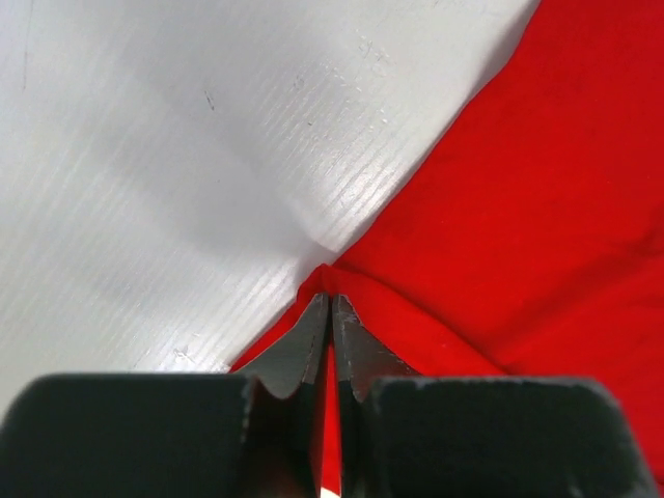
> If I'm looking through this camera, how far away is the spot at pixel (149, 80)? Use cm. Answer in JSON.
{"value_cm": 13.1}
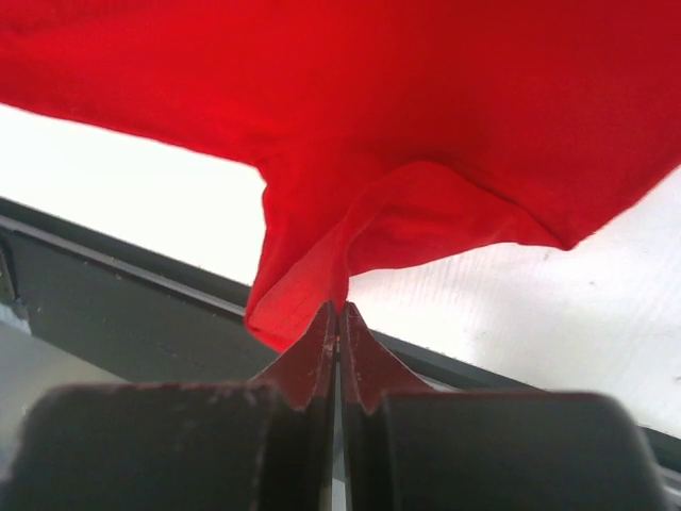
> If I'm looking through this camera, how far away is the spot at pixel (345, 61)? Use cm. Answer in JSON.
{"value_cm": 22.4}
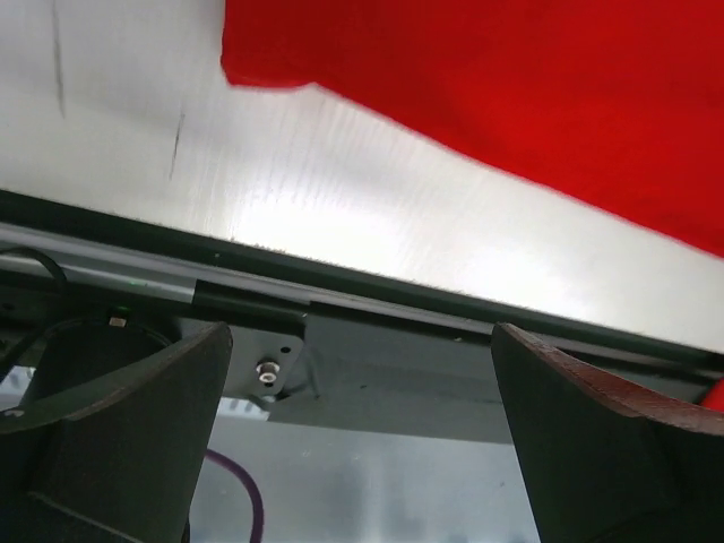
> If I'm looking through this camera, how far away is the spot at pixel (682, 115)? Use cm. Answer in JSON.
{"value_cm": 18.3}
